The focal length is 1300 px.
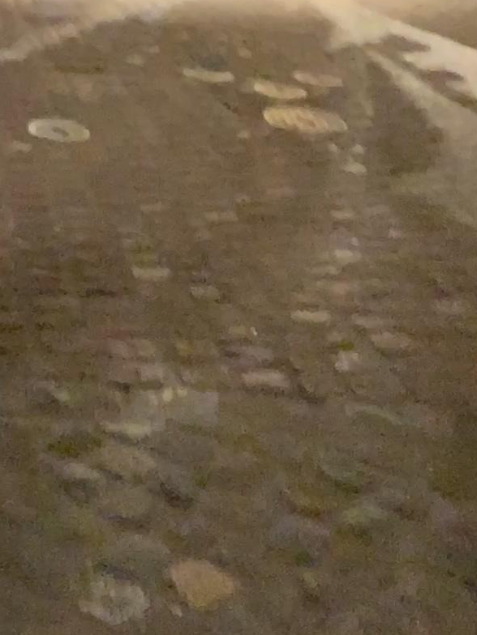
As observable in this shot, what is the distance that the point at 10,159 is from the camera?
3.71 m

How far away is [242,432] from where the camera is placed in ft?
7.60

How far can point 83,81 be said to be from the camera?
4.74m

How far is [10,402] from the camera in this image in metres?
2.30

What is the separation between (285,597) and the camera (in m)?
1.91

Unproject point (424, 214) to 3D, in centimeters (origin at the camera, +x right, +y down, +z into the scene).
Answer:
(52, -29, 366)

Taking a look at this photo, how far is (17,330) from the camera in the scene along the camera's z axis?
2594 millimetres

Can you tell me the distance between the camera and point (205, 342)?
2661 millimetres

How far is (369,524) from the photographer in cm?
210

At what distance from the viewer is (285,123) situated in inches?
175
